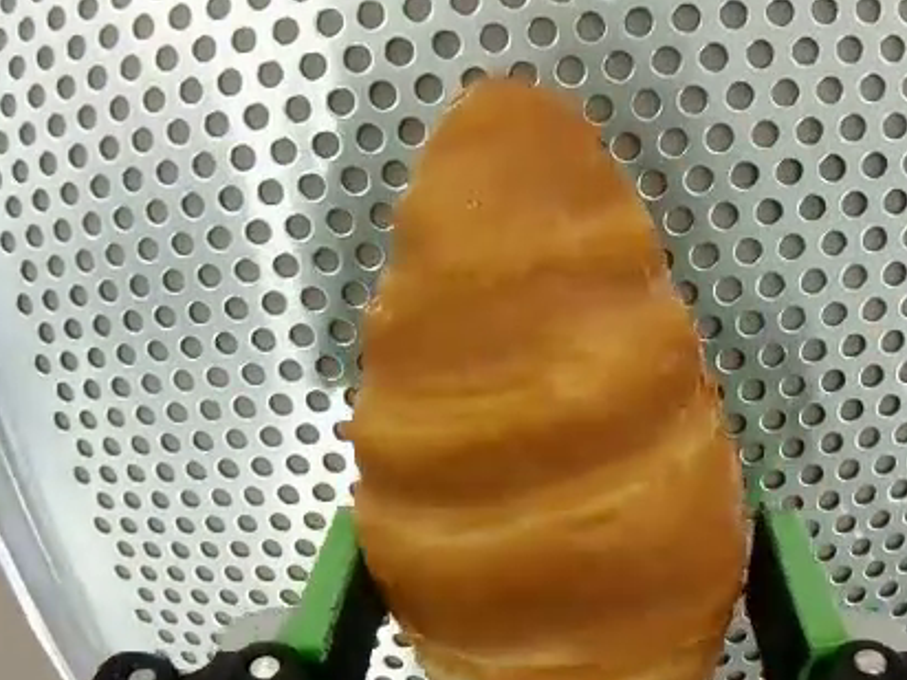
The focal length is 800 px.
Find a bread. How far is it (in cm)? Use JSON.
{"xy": [542, 434], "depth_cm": 10.9}
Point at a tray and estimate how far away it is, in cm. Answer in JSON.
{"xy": [853, 34], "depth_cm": 12.8}
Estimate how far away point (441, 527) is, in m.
0.11
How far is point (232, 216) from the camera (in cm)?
13.8
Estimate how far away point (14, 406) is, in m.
0.15
